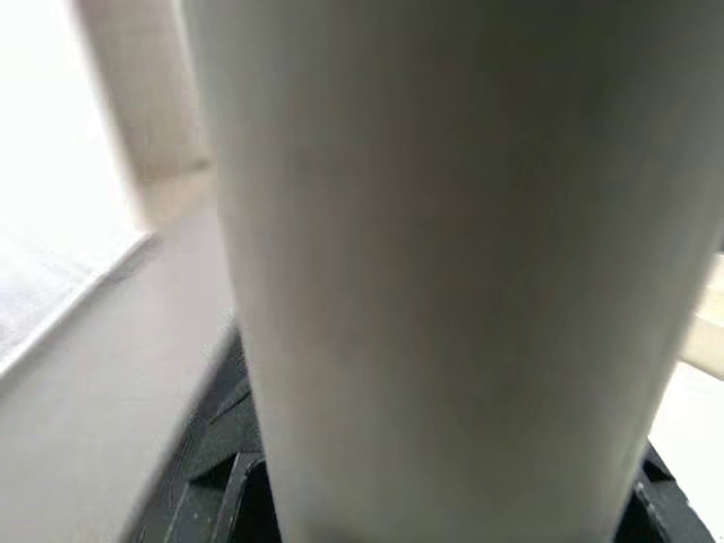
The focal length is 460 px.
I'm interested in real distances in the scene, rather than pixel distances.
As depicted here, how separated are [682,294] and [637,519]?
35mm

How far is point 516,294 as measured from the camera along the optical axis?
0.04 meters

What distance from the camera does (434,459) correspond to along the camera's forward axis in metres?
0.05

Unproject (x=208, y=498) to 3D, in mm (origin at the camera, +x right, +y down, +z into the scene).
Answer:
(-21, 31, 61)

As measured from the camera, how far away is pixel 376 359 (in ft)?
0.15

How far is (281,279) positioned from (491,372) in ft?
0.08

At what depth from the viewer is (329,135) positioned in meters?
0.04

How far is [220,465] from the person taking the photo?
6.4 cm

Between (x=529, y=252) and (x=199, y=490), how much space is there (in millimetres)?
53

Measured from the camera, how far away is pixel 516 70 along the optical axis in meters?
0.04

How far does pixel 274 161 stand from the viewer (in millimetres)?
44

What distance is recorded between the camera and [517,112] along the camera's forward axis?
3.7 centimetres

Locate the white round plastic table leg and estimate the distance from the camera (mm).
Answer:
[453,225], 40 mm

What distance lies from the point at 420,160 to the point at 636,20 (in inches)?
0.78

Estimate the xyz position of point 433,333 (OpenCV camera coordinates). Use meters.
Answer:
(0.007, 0.007, 0.045)
